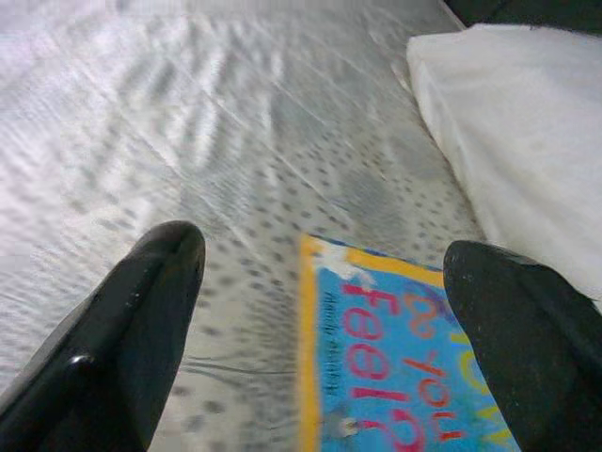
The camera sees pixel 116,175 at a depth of 27.4 cm.
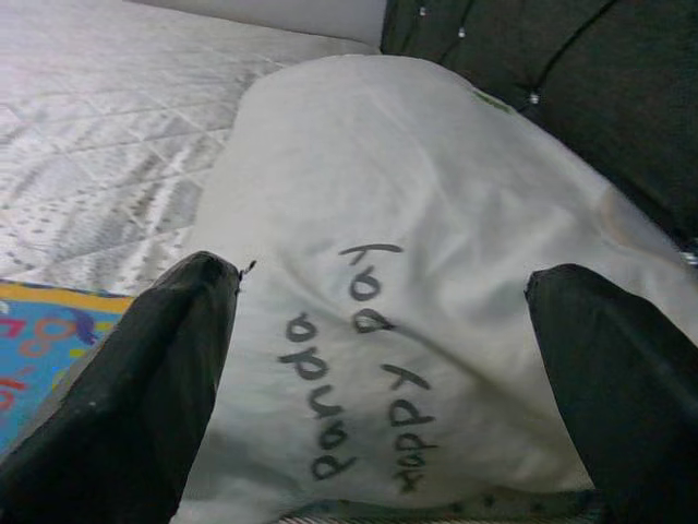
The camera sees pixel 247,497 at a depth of 23.9 cm.
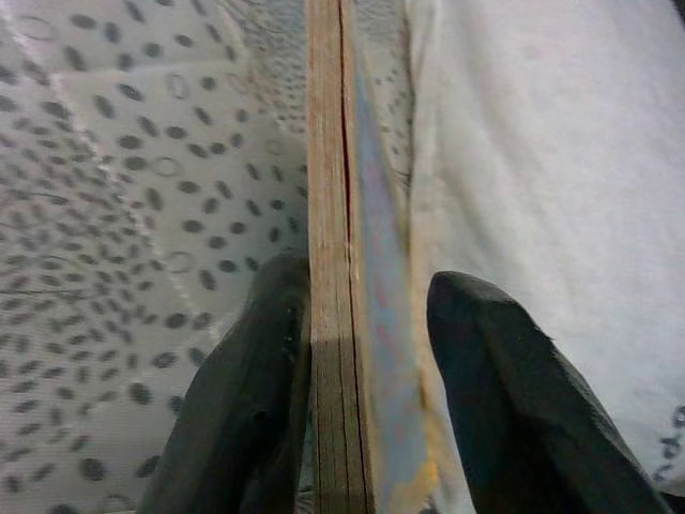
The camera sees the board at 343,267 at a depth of 8.5 cm.
